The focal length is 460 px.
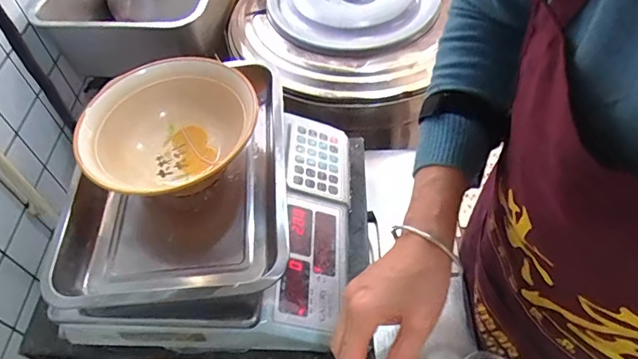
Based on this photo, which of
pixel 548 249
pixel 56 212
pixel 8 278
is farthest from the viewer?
pixel 56 212

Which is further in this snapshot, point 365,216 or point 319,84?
point 319,84

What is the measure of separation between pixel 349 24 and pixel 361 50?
0.283ft

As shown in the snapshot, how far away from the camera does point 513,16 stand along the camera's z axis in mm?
376

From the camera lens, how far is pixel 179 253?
598 millimetres

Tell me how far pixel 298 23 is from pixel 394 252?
0.660m

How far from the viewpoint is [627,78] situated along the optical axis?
0.230 metres

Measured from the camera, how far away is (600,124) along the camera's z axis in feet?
0.790

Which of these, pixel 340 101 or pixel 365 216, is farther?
pixel 340 101

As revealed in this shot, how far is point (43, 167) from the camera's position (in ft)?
2.953

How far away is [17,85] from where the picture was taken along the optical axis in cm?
81.4

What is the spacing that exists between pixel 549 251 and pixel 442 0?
29.27 inches

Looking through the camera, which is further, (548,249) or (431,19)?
(431,19)

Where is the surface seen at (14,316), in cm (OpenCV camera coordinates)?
(-54.5, 24.6, 80.4)

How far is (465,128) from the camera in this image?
39.9cm

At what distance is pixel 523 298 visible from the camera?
1.404 feet

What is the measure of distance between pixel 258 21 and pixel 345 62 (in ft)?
0.702

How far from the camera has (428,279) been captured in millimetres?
368

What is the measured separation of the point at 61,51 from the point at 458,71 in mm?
829

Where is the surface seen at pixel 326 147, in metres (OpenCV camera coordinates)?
(0.010, -0.046, 0.662)

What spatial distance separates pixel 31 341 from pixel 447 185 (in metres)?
0.548

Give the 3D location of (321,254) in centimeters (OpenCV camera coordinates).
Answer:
(0.2, 9.2, 56.8)

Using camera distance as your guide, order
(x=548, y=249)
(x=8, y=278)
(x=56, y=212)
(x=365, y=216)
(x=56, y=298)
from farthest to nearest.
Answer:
(x=56, y=212) → (x=8, y=278) → (x=365, y=216) → (x=56, y=298) → (x=548, y=249)
